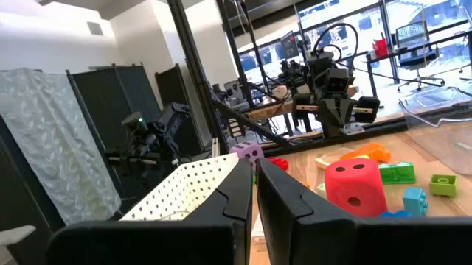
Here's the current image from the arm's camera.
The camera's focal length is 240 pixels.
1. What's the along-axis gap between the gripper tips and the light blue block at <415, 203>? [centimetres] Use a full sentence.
Measured along the approach axis, the fingertips are short of the light blue block at <415, 203> by 18.6 centimetres.
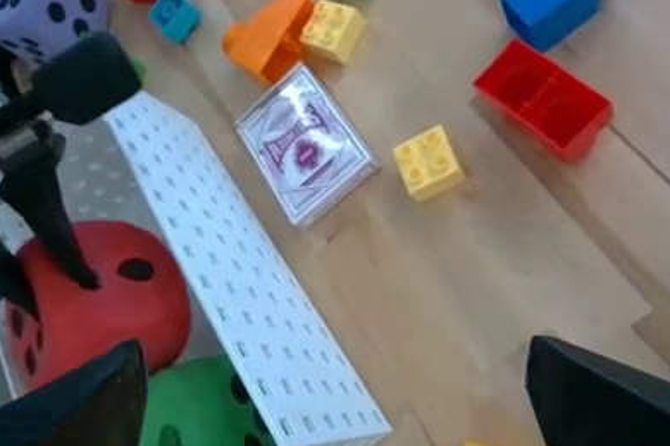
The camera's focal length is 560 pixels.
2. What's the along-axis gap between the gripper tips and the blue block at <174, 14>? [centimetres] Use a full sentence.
Measured along the approach axis, the fingertips are short of the blue block at <174, 14> by 40.3 centimetres.
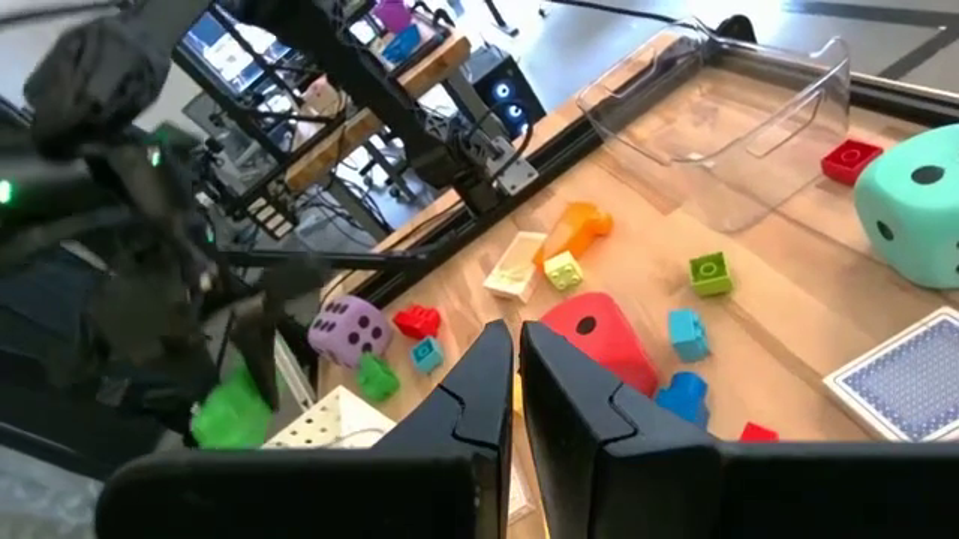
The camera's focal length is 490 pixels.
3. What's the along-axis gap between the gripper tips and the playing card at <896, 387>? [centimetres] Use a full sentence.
Measured along the approach axis, the fingertips are short of the playing card at <896, 387> by 16.2 centimetres.
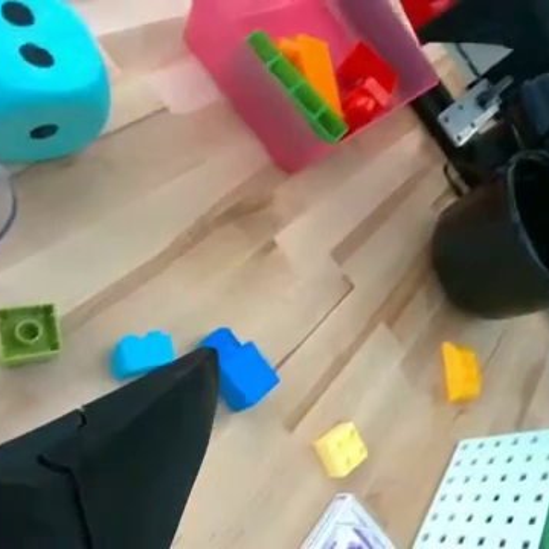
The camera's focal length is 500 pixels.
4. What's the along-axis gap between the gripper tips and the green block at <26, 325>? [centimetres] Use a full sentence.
Measured along the approach axis, the fingertips are short of the green block at <26, 325> by 16.8 centimetres.
